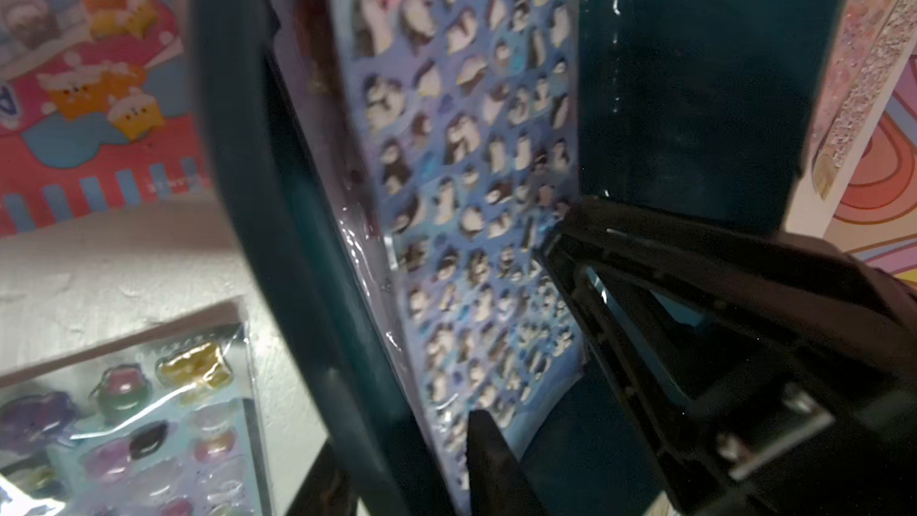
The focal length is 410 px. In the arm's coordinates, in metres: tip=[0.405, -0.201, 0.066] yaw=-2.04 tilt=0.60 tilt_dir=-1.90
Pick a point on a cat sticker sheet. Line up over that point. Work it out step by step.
Cat sticker sheet: pixel (6, 103)
Spot straight below the gripper: (326, 319)
Offset right in the image ≈ -0.058 m
Offset up in the image ≈ 0.069 m
Image right, in the arm's axes = (cos(yaw), sin(yaw)) = (cos(-2.04), sin(-2.04)) = (-0.452, -0.892)
Image up, in the arm's axes = (-sin(yaw), cos(yaw)) = (0.892, -0.452)
Move = offset right * image right + offset up * image up = -0.058 * (-0.452, -0.892) + 0.069 * (0.892, -0.452) = (0.088, 0.021) m
New position = tip + move = (0.405, -0.201) + (0.088, 0.021) = (0.493, -0.180) m
Distance to move = sqrt(0.088^2 + 0.021^2) = 0.090 m
Lined up to begin with (within 0.02 m)? 0.090 >= 0.02, so no
